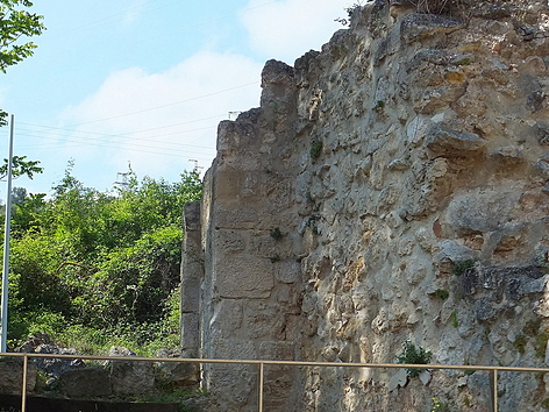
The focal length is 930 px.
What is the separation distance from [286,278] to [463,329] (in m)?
3.84

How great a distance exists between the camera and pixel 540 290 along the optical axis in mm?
5837

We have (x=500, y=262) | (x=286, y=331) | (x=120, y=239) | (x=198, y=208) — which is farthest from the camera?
(x=120, y=239)

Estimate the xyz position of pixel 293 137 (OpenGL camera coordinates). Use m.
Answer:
(0.21, 0.77, -10.66)

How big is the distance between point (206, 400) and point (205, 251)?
6.72 feet

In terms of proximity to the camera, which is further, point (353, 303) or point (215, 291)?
point (215, 291)

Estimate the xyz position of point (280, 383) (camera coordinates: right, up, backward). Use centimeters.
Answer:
(7, -193, -1002)

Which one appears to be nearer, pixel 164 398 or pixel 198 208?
pixel 164 398

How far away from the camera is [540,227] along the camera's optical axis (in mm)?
6605

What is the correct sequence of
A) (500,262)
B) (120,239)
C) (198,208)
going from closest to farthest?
(500,262), (198,208), (120,239)

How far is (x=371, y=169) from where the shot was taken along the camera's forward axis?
8.39 meters

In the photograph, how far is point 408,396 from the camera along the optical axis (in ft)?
23.4

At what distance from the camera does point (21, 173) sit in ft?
73.1

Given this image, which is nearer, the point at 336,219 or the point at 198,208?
the point at 336,219

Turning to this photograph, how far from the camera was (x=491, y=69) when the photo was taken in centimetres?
744

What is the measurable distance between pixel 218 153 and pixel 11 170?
12310 mm

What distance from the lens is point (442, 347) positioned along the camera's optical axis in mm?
6773

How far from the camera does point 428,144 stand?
7.24 m

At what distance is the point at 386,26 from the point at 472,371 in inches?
134

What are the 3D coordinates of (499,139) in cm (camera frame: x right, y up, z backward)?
(172, 51, -730)

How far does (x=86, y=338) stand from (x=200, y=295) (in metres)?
5.28

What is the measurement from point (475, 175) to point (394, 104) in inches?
43.6

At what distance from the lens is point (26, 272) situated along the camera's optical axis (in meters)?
20.0
